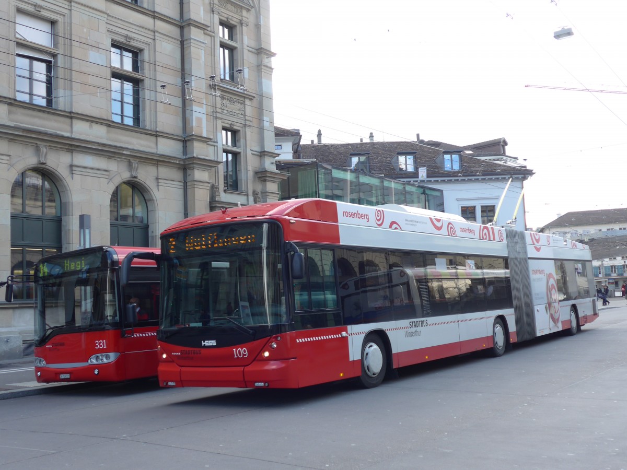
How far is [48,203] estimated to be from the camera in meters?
22.7

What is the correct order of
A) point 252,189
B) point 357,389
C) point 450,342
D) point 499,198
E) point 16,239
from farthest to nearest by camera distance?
1. point 499,198
2. point 252,189
3. point 16,239
4. point 450,342
5. point 357,389

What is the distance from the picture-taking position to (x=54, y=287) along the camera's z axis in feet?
41.8

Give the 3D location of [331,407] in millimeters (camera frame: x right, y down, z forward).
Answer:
(254, 2435, 9523)

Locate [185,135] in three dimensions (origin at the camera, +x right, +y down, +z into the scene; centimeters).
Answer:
(-518, -402, 2728)

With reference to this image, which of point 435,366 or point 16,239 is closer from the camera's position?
point 435,366

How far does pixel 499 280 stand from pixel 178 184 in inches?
579

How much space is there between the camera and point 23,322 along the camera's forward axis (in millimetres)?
21094

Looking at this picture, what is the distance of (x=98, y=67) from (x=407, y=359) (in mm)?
17276

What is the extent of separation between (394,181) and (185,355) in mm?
32051

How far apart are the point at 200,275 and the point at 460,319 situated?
656 cm

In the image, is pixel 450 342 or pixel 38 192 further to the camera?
pixel 38 192

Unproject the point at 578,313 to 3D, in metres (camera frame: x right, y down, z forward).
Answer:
(8.69, 2.57, 22.19)

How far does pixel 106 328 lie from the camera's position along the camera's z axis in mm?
12281

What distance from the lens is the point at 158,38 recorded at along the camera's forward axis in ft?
88.2

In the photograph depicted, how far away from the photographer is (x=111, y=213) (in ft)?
81.5

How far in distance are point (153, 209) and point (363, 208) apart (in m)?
15.7

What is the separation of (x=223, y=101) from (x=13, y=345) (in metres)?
14.0

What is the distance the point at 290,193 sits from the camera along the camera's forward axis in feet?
119

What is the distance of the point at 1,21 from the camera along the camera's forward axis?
2136 centimetres

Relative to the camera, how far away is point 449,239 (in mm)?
14820

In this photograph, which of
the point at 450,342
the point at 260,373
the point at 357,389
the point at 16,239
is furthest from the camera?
the point at 16,239

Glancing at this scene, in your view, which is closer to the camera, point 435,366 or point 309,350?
point 309,350
